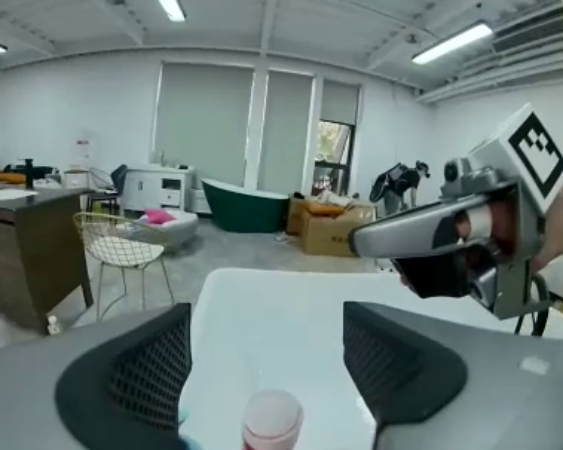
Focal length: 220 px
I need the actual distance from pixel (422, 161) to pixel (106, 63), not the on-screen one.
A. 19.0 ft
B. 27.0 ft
A. 19.0 ft
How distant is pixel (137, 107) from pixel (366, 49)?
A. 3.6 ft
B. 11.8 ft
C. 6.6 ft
B. 11.8 ft
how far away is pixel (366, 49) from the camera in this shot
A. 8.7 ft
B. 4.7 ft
A. 8.7 ft
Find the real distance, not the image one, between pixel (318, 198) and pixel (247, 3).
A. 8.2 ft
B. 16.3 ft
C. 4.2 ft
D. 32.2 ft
A. 8.2 ft
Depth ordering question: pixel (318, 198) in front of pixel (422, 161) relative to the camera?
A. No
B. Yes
B. Yes
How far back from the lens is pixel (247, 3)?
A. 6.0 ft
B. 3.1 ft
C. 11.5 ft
A. 6.0 ft
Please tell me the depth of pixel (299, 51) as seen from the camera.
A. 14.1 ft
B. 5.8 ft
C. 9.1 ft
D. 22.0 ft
C. 9.1 ft
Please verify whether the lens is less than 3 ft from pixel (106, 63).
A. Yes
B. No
B. No
